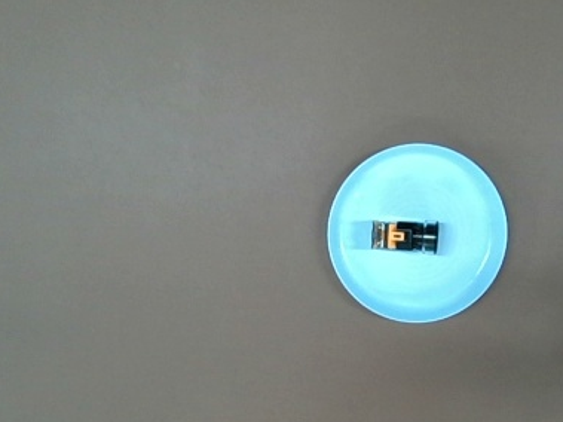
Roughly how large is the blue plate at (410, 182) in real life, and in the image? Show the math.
Actual span ≈ 18.6 cm
Edges: (354, 296), (481, 169)
Span in pixels = √((481 - 354)² + (296 - 169)²) = 180 px
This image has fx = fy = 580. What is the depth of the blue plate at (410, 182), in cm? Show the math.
Distance from the camera = focal length × actual span / span in pixels = 580 × 18.6 / 180 = 59.9 cm
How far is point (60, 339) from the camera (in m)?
0.638
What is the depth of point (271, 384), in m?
0.638
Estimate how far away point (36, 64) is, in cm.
60.5
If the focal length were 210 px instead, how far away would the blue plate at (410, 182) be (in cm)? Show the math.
Distance from the camera = focal length × actual span / span in pixels = 210 × 18.6 / 180 = 21.7 cm
